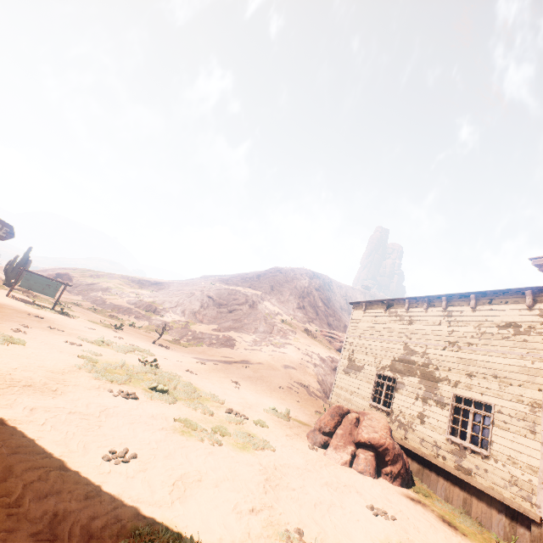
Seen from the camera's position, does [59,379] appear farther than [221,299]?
No

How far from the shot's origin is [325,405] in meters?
20.4

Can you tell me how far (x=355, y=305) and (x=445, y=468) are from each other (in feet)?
31.3

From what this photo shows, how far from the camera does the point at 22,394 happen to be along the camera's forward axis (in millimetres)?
5695

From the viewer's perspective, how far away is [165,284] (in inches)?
2341

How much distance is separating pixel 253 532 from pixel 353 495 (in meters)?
3.79

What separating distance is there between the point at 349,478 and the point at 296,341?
25210 millimetres

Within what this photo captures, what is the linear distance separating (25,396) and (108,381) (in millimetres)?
3211

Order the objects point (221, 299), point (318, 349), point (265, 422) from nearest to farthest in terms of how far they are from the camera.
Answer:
point (265, 422), point (318, 349), point (221, 299)

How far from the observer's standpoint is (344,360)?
1625 centimetres

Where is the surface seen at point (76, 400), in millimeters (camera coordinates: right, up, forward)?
(-4653, -3092, 6488)

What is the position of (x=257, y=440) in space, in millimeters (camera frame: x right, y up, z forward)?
(-419, -5061, 8117)

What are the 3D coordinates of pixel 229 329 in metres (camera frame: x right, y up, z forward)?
(-5.51, -7.63, 35.62)

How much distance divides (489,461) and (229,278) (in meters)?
55.4

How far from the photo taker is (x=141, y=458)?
5109 mm

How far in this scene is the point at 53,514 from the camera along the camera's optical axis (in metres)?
3.23

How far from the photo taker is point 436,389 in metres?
10.5

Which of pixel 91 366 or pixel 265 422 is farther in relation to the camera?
pixel 265 422

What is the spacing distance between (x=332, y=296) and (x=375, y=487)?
62.8 m

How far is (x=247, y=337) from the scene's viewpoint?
33.7 meters

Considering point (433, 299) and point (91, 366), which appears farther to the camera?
point (433, 299)

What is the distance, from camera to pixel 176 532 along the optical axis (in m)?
3.62

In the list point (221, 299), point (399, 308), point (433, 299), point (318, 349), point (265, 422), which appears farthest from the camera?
point (221, 299)
